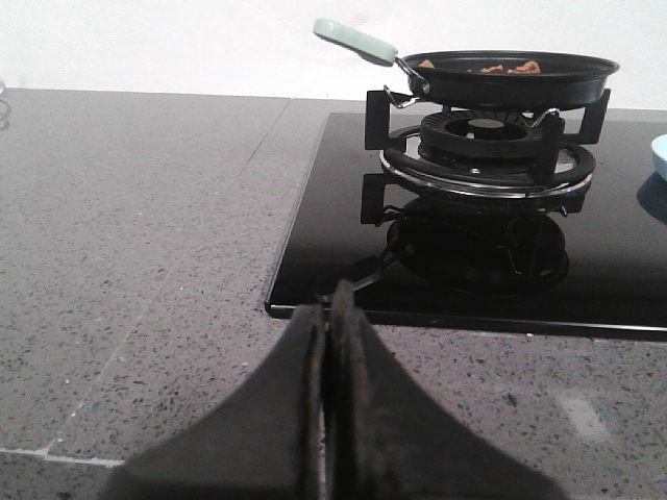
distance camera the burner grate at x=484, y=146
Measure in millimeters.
393 millimeters

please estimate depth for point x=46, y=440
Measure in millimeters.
182 millimeters

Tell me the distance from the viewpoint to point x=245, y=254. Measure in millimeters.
306 millimeters

